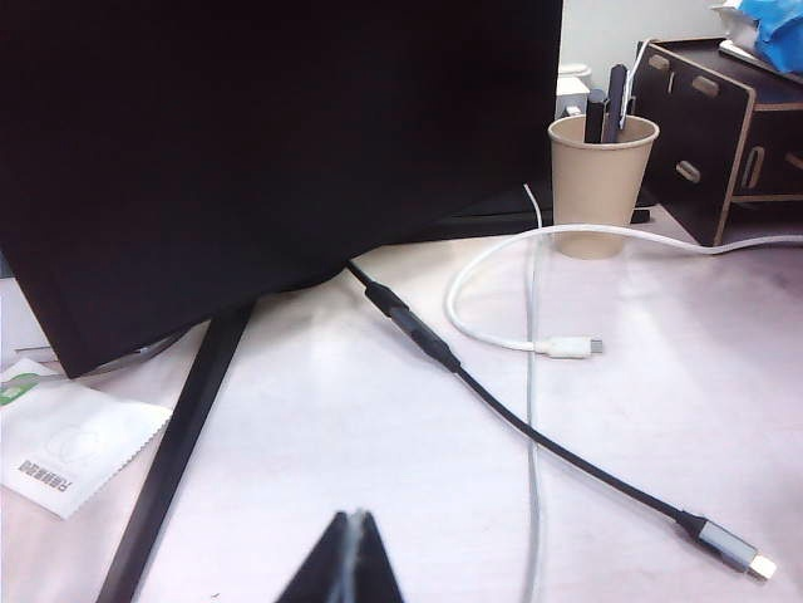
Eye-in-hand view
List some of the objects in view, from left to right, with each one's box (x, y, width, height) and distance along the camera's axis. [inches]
white plastic packet: [0, 359, 171, 160], 12.1 in
black monitor: [0, 0, 561, 376], 10.8 in
black USB-C cable: [348, 263, 427, 317], 8.9 in
white charging cable: [444, 224, 359, 134], 13.4 in
brown paper cup: [548, 116, 111, 143], 16.0 in
black pen: [585, 89, 22, 54], 14.7 in
black pen: [602, 64, 25, 79], 16.6 in
white plastic packet: [711, 0, 47, 53], 17.6 in

